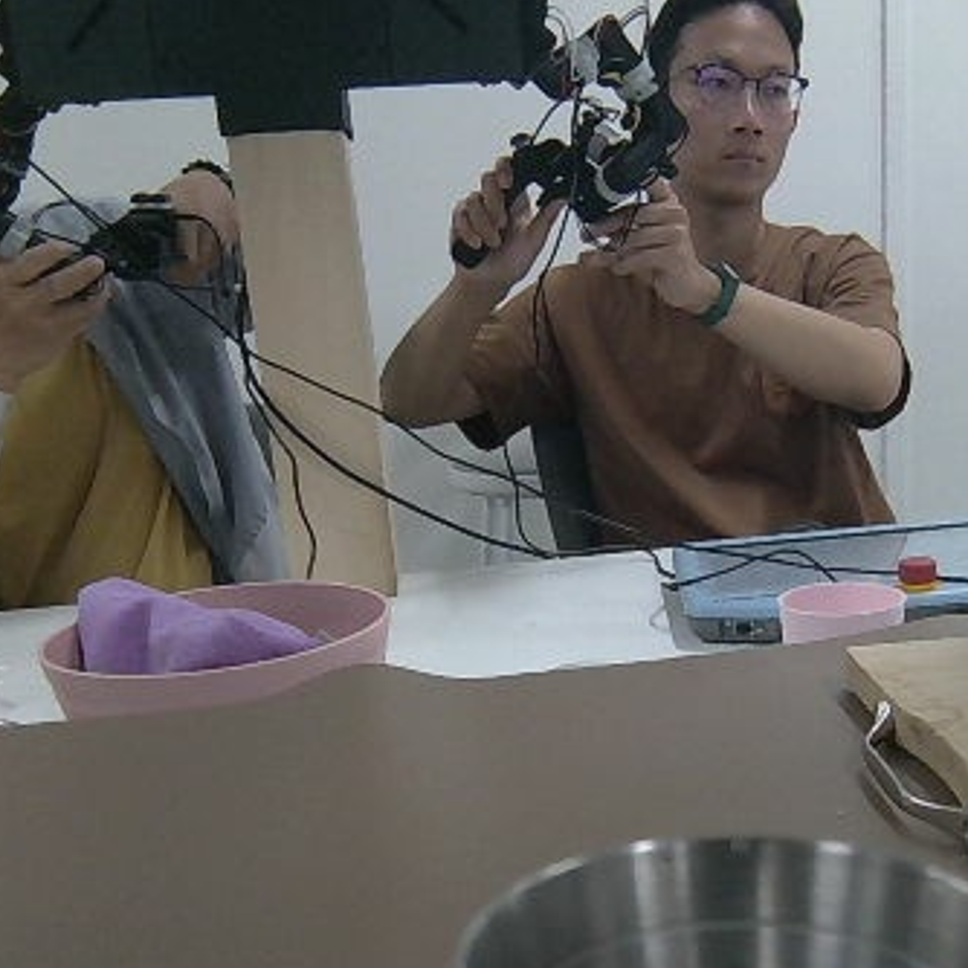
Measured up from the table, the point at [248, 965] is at 0.0 cm.
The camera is 19.0 cm above the table.
